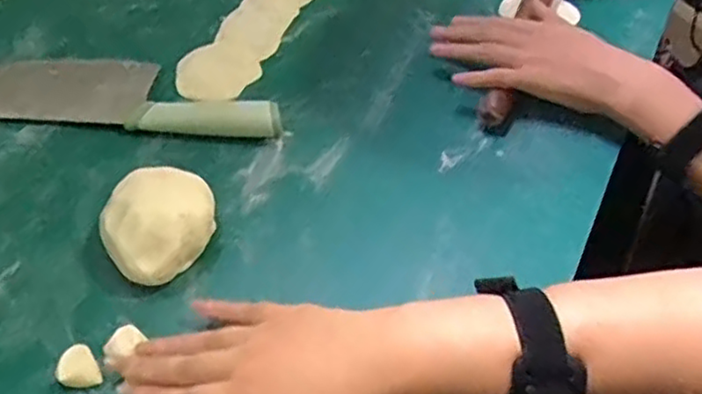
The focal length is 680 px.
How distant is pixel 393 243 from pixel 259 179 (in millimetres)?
112

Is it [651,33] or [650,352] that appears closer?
[650,352]

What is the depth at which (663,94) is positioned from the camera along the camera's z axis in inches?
19.82

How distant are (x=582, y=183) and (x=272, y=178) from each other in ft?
0.767

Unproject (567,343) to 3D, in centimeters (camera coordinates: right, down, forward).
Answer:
(10.7, 7.2, 33.6)

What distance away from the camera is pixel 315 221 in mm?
495

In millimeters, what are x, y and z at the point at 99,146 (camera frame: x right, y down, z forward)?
(-196, -40, 532)

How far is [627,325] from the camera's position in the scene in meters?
0.331

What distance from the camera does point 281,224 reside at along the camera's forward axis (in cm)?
49.2

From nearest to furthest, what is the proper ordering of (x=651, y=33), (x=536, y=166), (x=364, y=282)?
1. (x=364, y=282)
2. (x=536, y=166)
3. (x=651, y=33)

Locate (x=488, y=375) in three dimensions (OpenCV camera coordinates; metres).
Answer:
(0.067, 0.087, 0.331)

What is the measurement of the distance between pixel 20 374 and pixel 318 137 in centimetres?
26.8

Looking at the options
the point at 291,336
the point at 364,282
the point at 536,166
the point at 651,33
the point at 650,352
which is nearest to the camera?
the point at 650,352

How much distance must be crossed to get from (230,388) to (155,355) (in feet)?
0.214

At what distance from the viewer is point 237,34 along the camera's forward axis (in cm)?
61.7

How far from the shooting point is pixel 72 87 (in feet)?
1.905

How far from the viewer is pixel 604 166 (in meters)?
0.524

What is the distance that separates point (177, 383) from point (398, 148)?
0.250 m

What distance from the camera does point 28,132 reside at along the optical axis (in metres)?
0.550

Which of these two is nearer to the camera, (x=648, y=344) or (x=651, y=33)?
(x=648, y=344)

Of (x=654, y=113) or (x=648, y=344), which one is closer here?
(x=648, y=344)

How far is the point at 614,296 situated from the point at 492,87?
23.3 cm

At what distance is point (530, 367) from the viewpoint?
1.075ft
